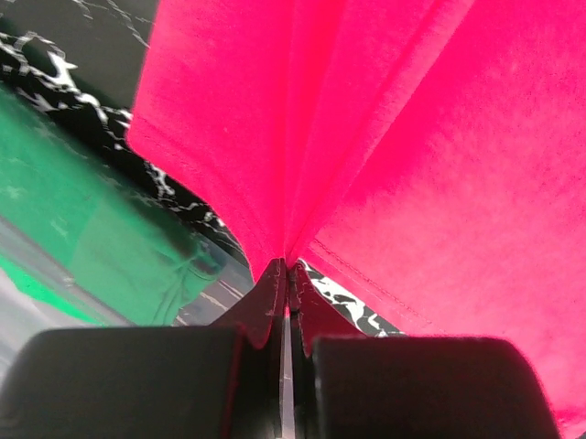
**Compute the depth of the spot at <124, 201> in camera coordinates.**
0.191 meters.

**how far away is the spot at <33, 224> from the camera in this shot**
0.249 meters.

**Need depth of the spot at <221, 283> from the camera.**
0.251 meters.

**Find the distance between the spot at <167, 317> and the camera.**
0.283 meters.

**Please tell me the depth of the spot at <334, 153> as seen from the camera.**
0.154 meters.

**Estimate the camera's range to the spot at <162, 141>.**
0.186 meters.

